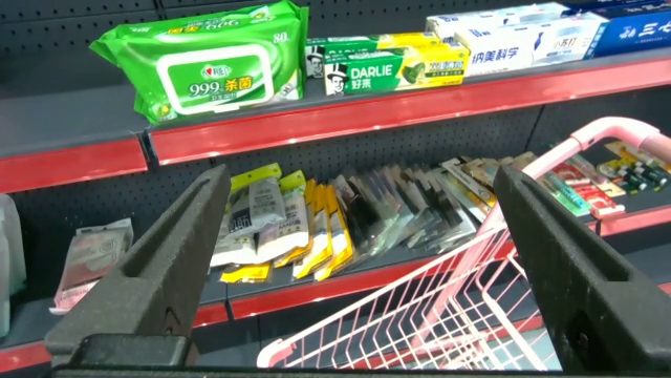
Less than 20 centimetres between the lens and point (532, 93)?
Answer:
No.
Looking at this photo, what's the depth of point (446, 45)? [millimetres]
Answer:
435 millimetres.
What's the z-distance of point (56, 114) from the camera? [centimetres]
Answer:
43.5 centimetres.
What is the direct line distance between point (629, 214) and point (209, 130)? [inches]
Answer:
39.5 inches.
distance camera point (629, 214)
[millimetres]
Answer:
863 millimetres.
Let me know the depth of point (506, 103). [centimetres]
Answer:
47.1 centimetres.
